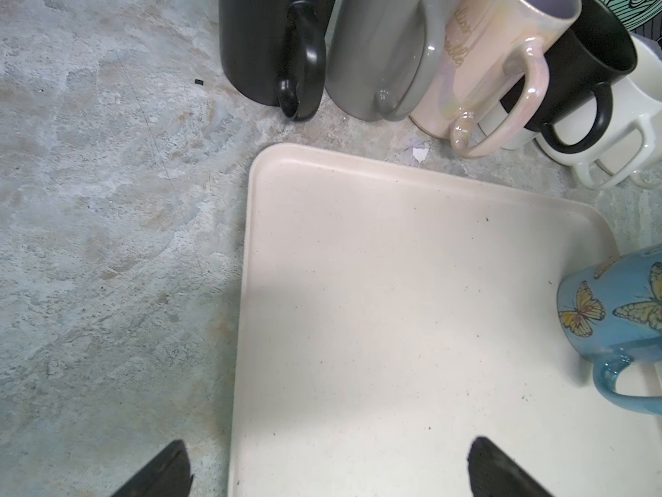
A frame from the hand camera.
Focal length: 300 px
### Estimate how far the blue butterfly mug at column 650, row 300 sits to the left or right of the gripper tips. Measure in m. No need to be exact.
0.23 meters right

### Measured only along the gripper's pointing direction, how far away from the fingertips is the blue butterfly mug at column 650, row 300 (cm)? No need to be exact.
12 centimeters

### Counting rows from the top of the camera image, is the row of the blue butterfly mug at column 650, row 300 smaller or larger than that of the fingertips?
smaller

